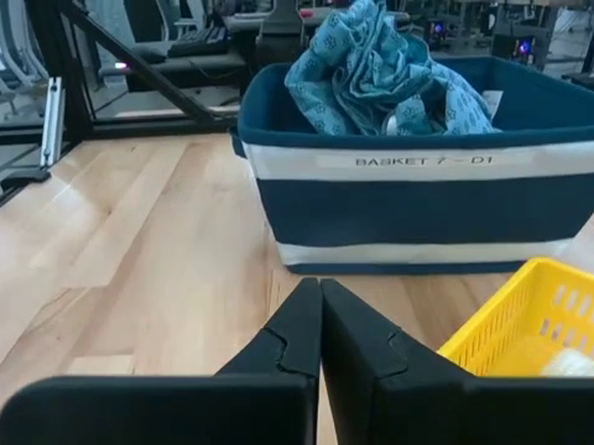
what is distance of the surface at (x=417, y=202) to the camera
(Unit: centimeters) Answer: 29.1
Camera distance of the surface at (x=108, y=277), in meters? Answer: 0.354
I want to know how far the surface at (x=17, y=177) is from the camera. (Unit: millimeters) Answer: 538
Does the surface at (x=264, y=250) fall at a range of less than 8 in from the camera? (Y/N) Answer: N.
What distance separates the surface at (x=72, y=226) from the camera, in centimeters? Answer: 43.4
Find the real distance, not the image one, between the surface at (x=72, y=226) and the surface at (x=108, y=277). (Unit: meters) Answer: 0.120
